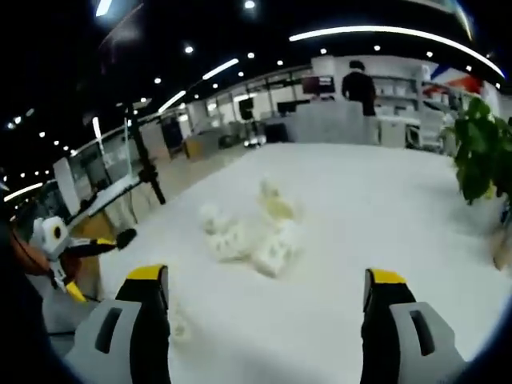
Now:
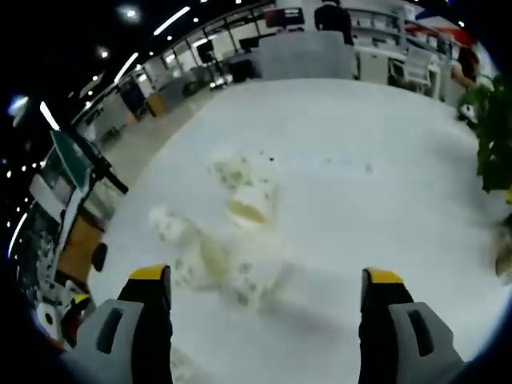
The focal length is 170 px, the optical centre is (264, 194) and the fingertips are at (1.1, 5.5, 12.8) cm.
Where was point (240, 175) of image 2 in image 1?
[276, 193]
